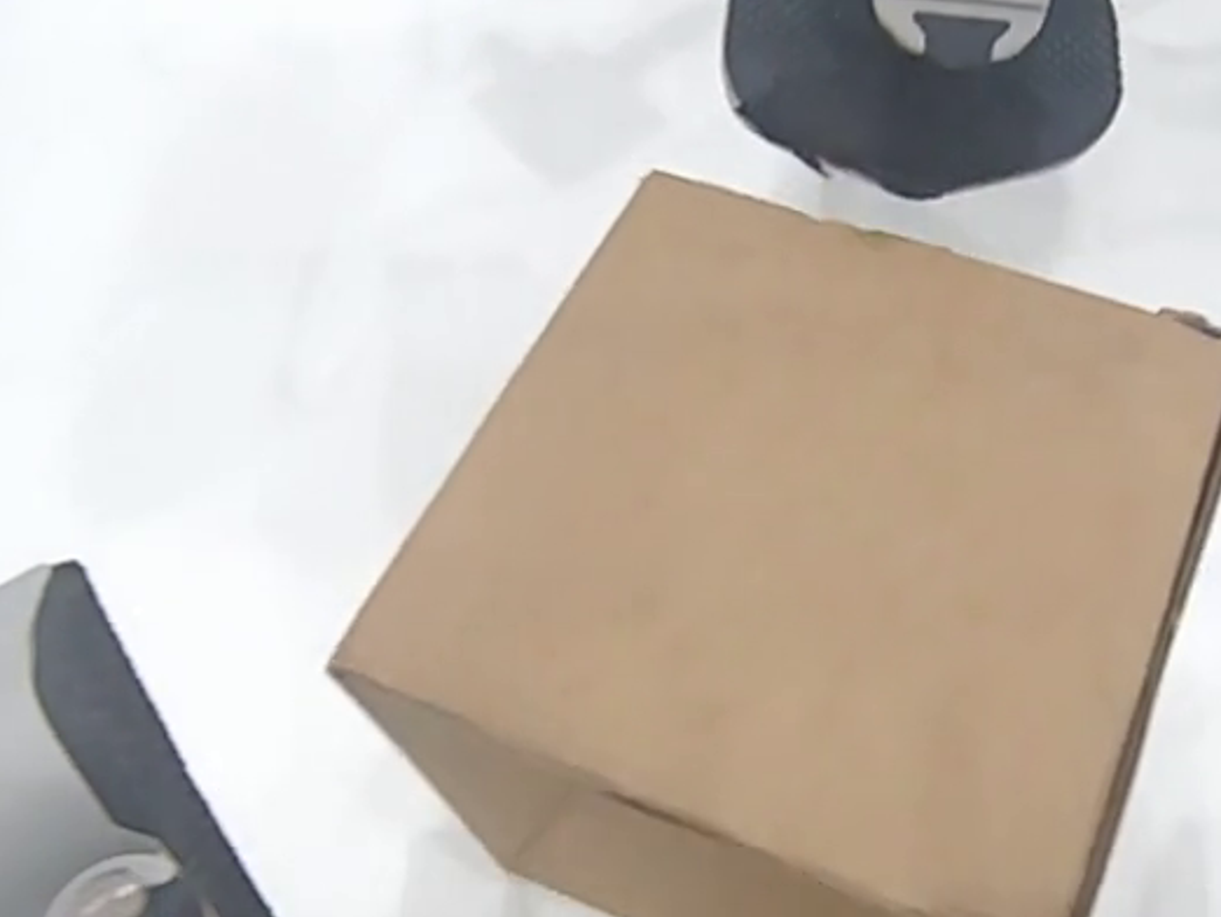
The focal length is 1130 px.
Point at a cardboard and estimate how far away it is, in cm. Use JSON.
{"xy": [773, 632], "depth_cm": 11.4}
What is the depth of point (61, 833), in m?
0.079
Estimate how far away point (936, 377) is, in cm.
12.9
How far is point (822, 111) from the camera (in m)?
0.169
